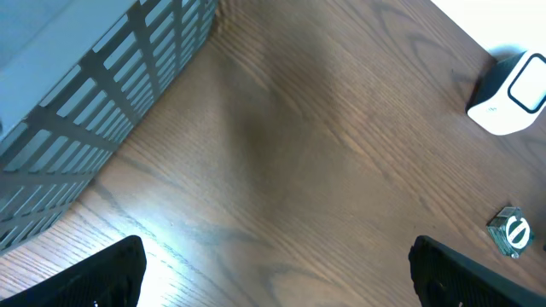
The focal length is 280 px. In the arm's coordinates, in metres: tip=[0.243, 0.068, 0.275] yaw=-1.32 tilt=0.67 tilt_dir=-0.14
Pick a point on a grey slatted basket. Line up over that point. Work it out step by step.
Grey slatted basket: pixel (57, 147)
Where the gripper would land: (211, 210)
Offset right in the image: about -0.115 m
Offset up in the image: about 0.050 m
Image right, in the arm's axes = (cos(yaw), sin(yaw)) = (cos(-1.32), sin(-1.32)) = (0.248, -0.969)
Image up, in the arm's axes = (-sin(yaw), cos(yaw)) = (0.969, 0.248)
Move = offset right * image right + offset up * image up = -0.115 * (0.248, -0.969) + 0.050 * (0.969, 0.248) = (0.020, 0.124) m
Target = tip + move = (0.243, 0.068) + (0.020, 0.124) = (0.263, 0.192) m
Length of the move = sqrt(0.020^2 + 0.124^2) = 0.126 m
Already lined up (within 0.02 m)? 0.126 >= 0.02, so no
